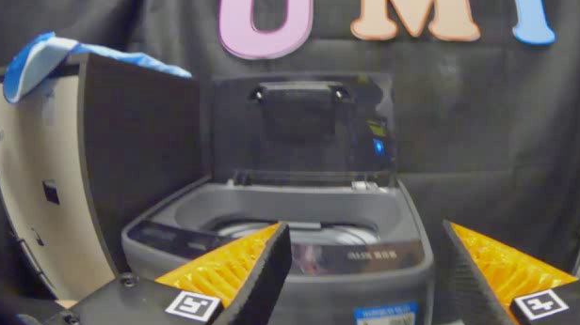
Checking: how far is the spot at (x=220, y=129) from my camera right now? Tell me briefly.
0.568 m or so.
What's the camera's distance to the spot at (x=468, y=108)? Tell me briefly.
Estimated at 0.636 m.
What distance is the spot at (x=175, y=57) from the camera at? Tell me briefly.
About 0.792 m.
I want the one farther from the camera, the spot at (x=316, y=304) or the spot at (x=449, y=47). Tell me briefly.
That's the spot at (x=449, y=47).
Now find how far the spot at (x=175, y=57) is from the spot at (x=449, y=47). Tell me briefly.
My estimate is 0.737 m.
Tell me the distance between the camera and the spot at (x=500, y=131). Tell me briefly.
I'd estimate 0.630 m.
